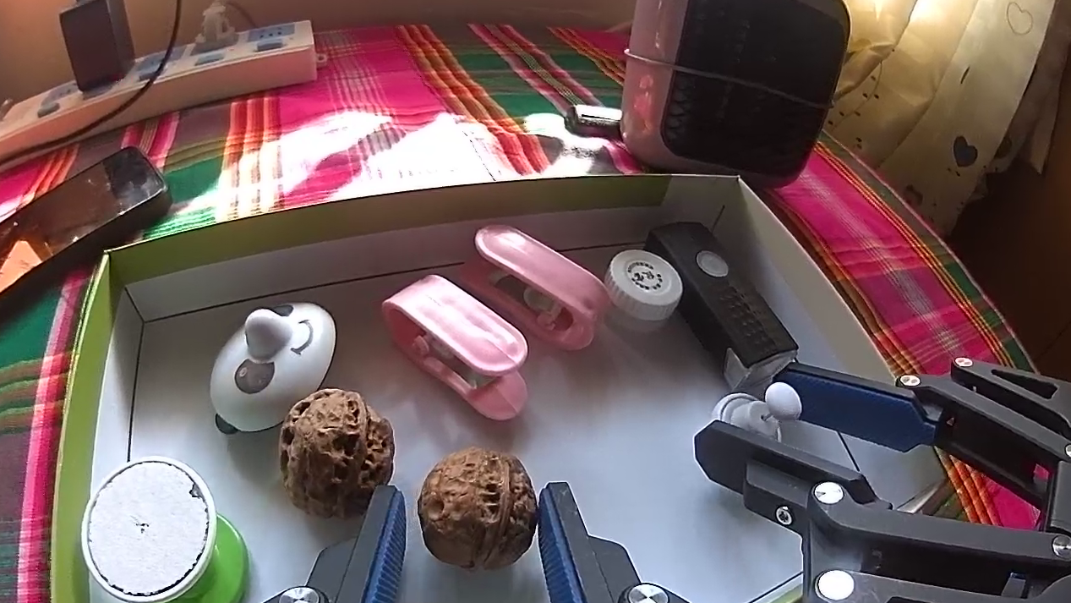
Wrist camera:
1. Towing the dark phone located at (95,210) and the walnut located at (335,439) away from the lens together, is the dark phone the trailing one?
no
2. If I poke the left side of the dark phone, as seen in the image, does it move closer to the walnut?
yes
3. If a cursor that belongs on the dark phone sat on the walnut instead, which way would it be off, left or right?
right
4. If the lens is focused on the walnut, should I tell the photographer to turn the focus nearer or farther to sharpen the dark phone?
farther
